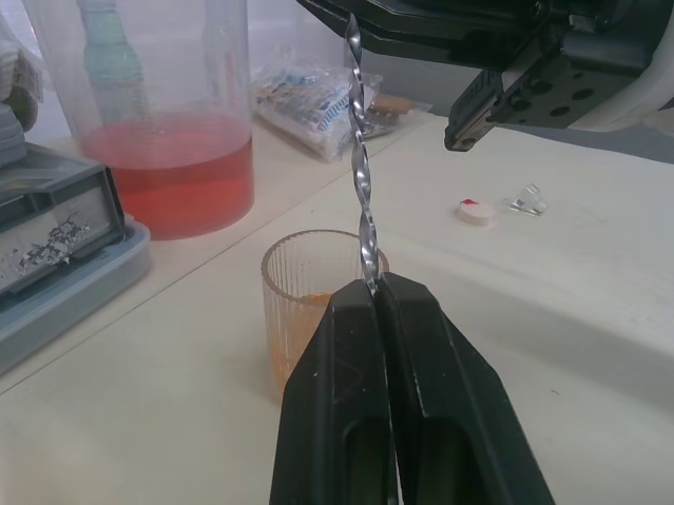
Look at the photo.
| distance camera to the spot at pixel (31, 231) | 277 millimeters |
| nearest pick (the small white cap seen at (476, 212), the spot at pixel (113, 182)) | The spot at pixel (113, 182) |
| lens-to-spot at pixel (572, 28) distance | 110 millimeters |
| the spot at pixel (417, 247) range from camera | 402 millimeters |
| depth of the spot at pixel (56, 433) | 238 millimeters |
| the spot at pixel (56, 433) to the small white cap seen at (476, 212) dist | 399 millimeters |
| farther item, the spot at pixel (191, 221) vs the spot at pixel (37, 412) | The spot at pixel (191, 221) |
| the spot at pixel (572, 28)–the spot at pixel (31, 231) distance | 319 millimeters |
